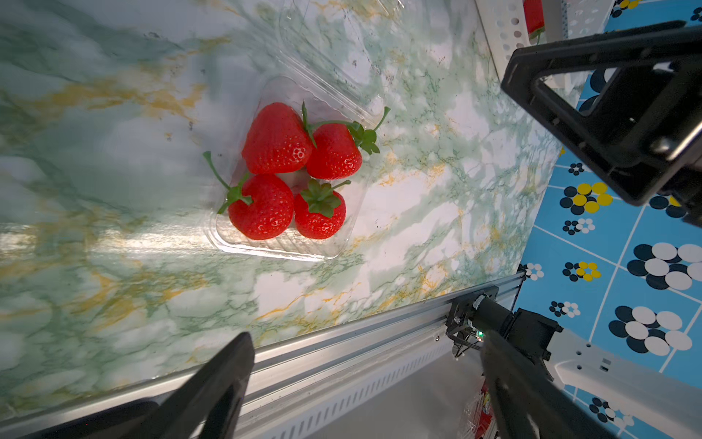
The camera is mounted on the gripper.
In camera coordinates, the container at (281, 249) has a depth of 20.0 cm.
Between the table at (113, 160) and the strawberries at (277, 141), the distance is 8.2 cm.
Edge to edge, the strawberries at (277, 141) spans 4.2 cm.
Along the camera's viewing axis, the strawberries at (277, 141) is 14.9 cm out.
Ranking the rail at (342, 341) and the table at (113, 160) by depth, the farther comes out as the rail.
